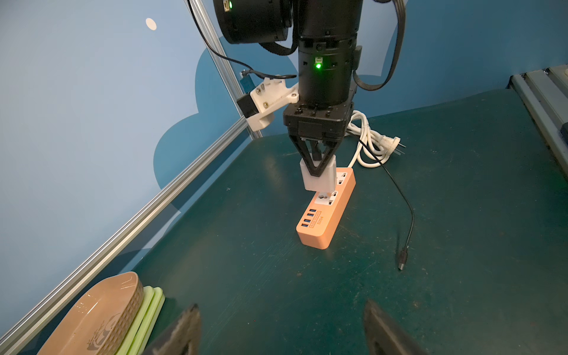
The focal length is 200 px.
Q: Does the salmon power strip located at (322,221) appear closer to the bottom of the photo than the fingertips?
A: no
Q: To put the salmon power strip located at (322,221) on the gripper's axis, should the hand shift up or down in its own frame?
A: down
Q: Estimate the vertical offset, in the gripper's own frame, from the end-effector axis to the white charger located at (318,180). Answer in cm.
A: 3.8 cm down
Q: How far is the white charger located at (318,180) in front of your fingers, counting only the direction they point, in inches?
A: 8.7 in
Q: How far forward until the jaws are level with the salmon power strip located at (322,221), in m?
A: 0.187 m
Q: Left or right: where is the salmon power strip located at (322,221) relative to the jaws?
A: right
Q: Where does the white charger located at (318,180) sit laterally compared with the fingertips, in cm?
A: 5.8 cm to the right
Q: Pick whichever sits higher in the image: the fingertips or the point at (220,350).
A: the fingertips
